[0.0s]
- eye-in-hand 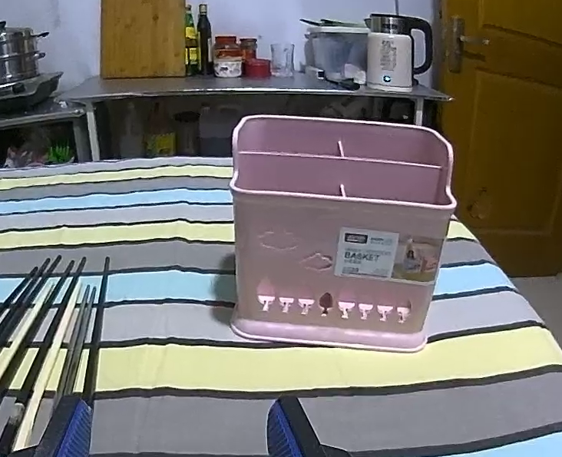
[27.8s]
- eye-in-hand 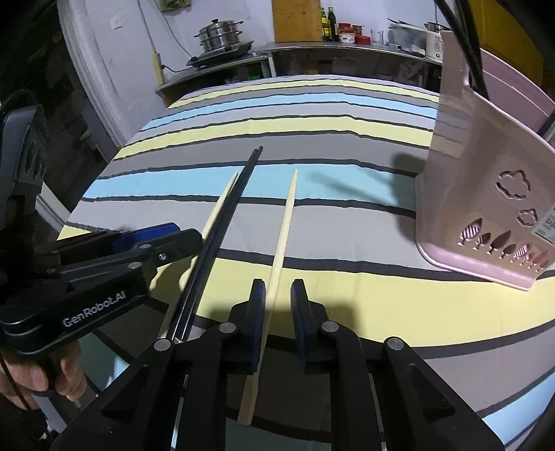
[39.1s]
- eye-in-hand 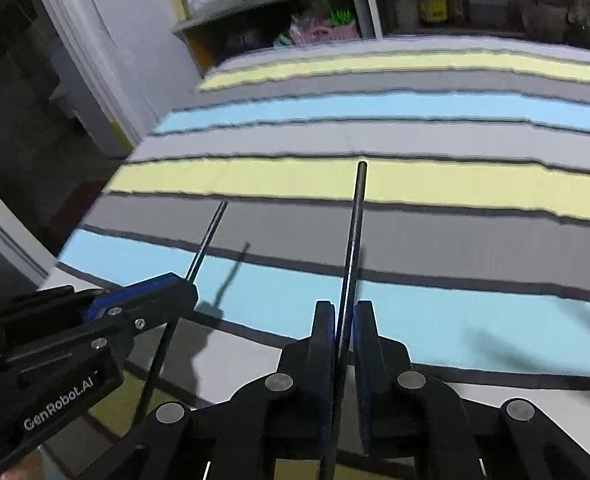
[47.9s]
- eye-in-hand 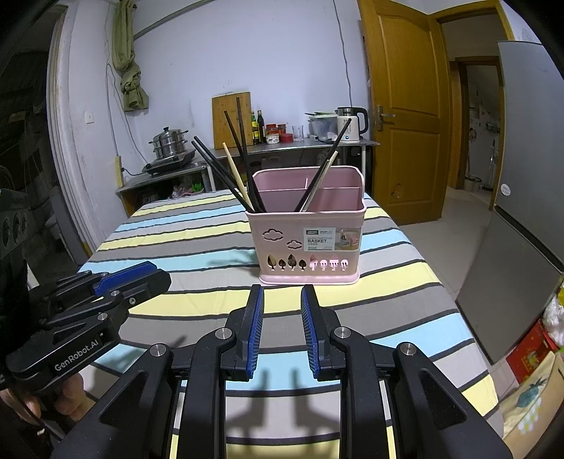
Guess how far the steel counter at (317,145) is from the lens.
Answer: 124.9 cm.
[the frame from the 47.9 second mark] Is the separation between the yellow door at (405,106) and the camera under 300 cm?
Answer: Yes.
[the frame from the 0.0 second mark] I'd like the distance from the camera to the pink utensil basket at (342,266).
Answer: 30.6 cm.
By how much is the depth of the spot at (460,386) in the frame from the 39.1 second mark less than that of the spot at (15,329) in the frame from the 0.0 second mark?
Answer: 17.4 cm.
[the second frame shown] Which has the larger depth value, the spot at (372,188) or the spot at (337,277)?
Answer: The spot at (372,188).
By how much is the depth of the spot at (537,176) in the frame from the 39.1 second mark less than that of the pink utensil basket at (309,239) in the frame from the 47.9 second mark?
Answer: 6.5 cm.
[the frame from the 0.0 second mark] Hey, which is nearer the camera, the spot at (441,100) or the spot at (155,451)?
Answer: The spot at (155,451).
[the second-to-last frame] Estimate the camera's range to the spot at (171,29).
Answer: 109.5 cm.
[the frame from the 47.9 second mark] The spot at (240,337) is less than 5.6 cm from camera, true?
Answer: No.
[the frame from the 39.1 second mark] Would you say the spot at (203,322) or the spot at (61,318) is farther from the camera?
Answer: The spot at (203,322).
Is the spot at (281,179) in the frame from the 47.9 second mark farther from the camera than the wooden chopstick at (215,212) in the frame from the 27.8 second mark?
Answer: Yes.
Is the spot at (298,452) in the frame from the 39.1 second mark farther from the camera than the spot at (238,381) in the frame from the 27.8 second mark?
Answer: No.
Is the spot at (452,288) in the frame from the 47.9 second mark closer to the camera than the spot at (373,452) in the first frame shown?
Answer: No.
